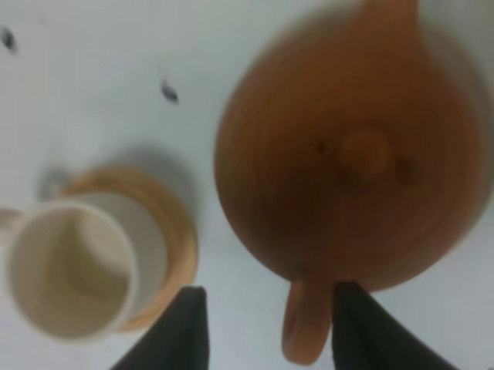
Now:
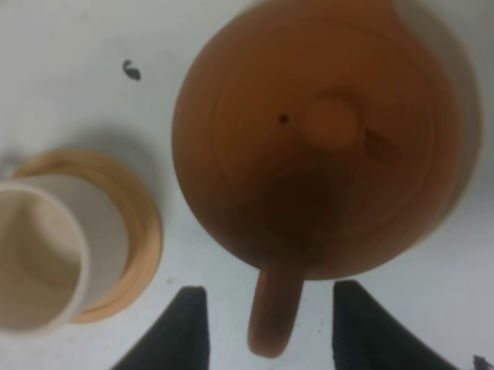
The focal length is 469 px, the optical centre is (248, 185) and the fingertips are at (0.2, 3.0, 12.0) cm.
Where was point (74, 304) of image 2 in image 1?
[123, 315]
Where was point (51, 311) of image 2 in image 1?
[100, 321]
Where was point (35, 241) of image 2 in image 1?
[82, 255]
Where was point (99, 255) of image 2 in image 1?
[146, 268]
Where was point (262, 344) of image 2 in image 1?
[296, 352]
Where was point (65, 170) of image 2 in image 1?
[111, 188]
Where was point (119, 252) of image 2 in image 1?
[160, 265]
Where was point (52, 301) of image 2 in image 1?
[101, 311]
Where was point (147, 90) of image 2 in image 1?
[184, 112]
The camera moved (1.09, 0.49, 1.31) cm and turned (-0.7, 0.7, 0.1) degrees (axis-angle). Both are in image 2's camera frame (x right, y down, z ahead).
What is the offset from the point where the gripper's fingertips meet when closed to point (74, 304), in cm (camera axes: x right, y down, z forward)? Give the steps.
Same point in image 1: (123, 315)
Lens distortion: small
Corrected for the turn = (123, 315) rotated by (0.7, -0.7, -0.1) degrees = (117, 309)
Shift in x = 117 - 74 = 43 px
Pixels from centre = 117 - 248 = -131 px
Depth = (focal length · move right - pixels from centre · move ahead) / shift = (469 · 1.09 - (-131) · 1.31) / 43 = (511.21 - (-171.61)) / 43 = 682.82 / 43 = 15.9 cm
Right of the camera = (x - centre x) · depth / focal length = (74 - 248) · 15.9 / 469 = -5.9 cm
Down from the camera = (y - centre y) · depth / focal length = (304 - 185) · 15.9 / 469 = 4.0 cm
From the fingertips = (right, down, depth) - fingertips = (-5.9, 4.0, 15.9) - (0.2, 3.0, 12.0) = (-6.1, 1.0, 3.9) cm
Would the fingertips close on that exact spot? no
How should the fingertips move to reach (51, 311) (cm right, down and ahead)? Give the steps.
Same point in image 1: (100, 321)
Lens distortion: small
Corrected for the turn = (100, 321) rotated by (0.7, -0.7, -0.1) degrees = (94, 316)
Shift in x = 94 - 51 = 43 px
Pixels from centre = 94 - 248 = -154 px
Depth = (focal length · move right - pixels from centre · move ahead) / shift = (469 · 1.09 - (-154) · 1.31) / 43 = (511.21 - (-201.74)) / 43 = 712.95 / 43 = 16.6 cm
Right of the camera = (x - centre x) · depth / focal length = (51 - 248) · 16.6 / 469 = -7.0 cm
Down from the camera = (y - centre y) · depth / focal length = (311 - 185) · 16.6 / 469 = 4.5 cm
From the fingertips = (right, down, depth) - fingertips = (-7.0, 4.5, 16.6) - (0.2, 3.0, 12.0) = (-7.2, 1.5, 4.6) cm
Would the fingertips close on that exact spot? no
